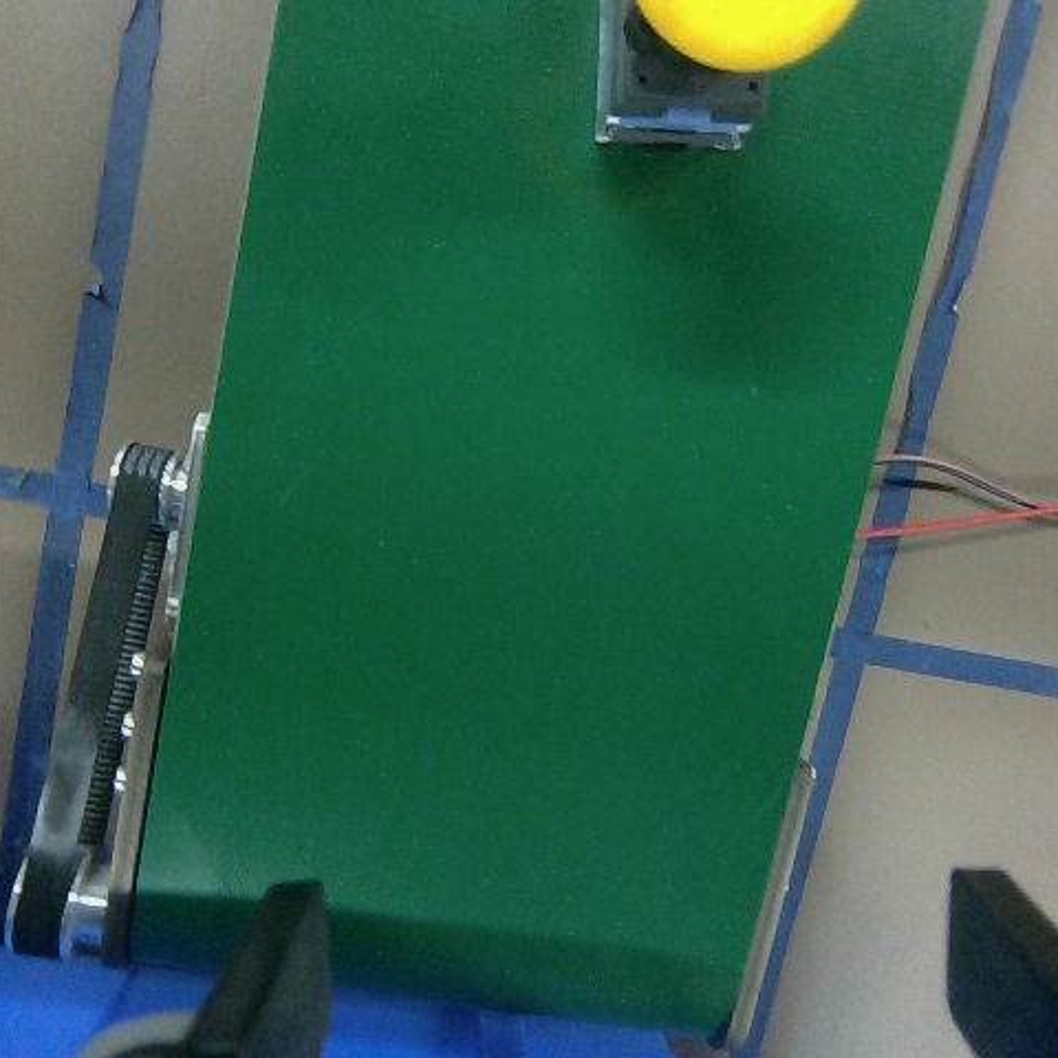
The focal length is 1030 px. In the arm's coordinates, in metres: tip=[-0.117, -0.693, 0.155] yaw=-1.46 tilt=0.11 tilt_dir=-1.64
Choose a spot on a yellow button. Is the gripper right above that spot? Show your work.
Yellow button: at (724, 34)
Going straight down, the gripper lands at: (569, 731)
Gap right in the image: about 0.021 m
Gap up in the image: about 0.135 m
Image right, in the arm's axes = (cos(yaw), sin(yaw)) = (cos(-1.46), sin(-1.46)) = (0.111, -0.994)
Image up, in the arm's axes = (-sin(yaw), cos(yaw)) = (0.994, 0.111)
Move = gap right * image right + gap up * image up = 0.021 * (0.111, -0.994) + 0.135 * (0.994, 0.111) = (0.137, -0.006) m
Goal = tip + move = (-0.117, -0.693) + (0.137, -0.006) = (0.020, -0.699) m
Distance to move = sqrt(0.137^2 + (-0.006)^2) = 0.137 m
Lined up (within 0.02 m)? 0.137 >= 0.02, so no
